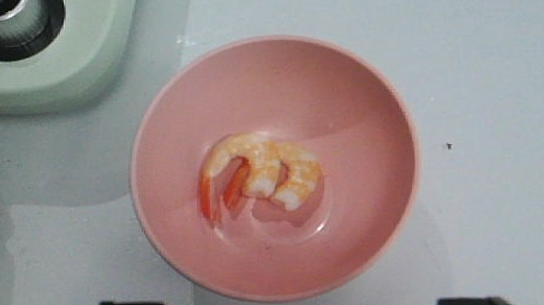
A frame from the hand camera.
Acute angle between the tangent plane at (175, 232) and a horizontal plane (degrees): 67
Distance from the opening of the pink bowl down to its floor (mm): 51
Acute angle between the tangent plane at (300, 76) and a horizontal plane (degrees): 64
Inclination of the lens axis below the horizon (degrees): 64
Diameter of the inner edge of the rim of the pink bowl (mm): 127
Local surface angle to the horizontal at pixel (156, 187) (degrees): 69
